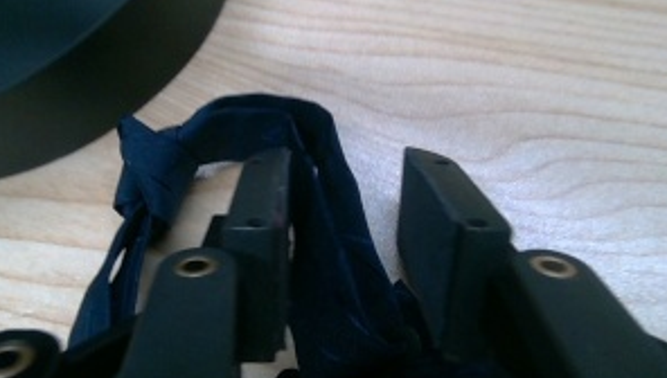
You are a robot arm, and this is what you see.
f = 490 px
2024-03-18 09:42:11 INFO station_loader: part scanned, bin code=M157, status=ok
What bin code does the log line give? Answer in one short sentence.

The bin code is M157.

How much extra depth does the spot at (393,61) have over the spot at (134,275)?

4.0 cm

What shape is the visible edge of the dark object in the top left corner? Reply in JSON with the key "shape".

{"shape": "curved"}

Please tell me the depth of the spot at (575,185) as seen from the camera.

11.6 cm

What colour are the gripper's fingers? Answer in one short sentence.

The gripper's fingers are black.

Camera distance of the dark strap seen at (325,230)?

8.8 cm

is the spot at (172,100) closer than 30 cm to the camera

yes

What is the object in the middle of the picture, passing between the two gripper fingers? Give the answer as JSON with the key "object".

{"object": "strip of fabric"}

